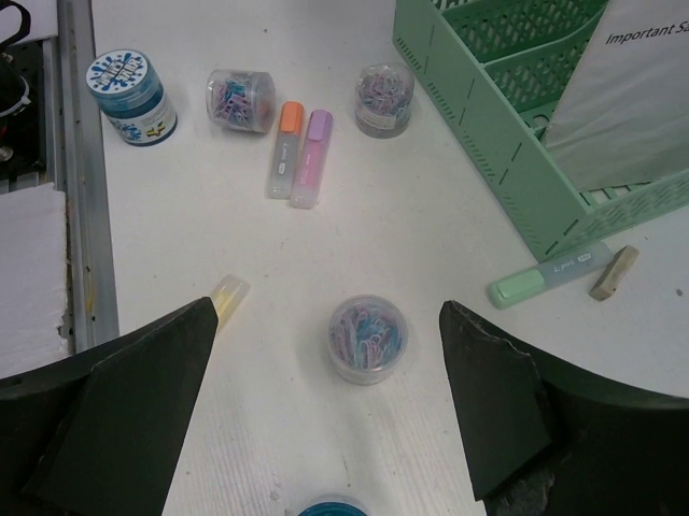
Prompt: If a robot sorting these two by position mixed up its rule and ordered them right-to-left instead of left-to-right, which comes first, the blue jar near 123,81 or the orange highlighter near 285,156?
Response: the orange highlighter

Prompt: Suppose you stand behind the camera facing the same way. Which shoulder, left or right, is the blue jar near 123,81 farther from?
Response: right

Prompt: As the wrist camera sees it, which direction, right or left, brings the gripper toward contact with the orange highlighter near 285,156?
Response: left

